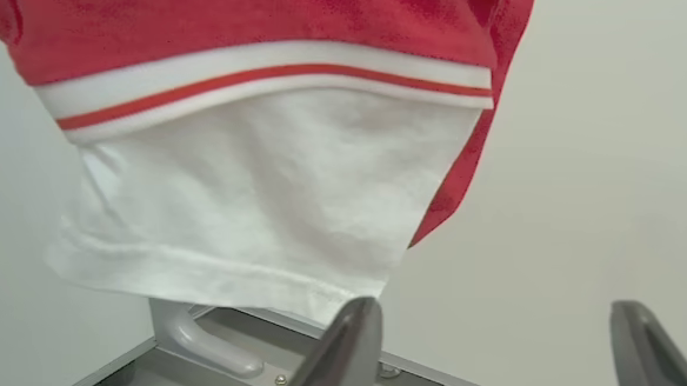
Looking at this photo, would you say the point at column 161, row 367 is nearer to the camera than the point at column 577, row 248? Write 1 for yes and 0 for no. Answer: 0
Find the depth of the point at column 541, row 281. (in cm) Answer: That's 66.9 centimetres.
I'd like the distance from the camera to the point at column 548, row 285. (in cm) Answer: I'd say 66.6 centimetres.
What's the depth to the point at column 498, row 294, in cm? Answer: About 70.6 centimetres.
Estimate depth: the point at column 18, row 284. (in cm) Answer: That's 66.0 centimetres.
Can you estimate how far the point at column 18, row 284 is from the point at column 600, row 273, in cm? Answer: I'd say 62.7 centimetres.
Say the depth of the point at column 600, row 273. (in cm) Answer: 62.7 centimetres or so.
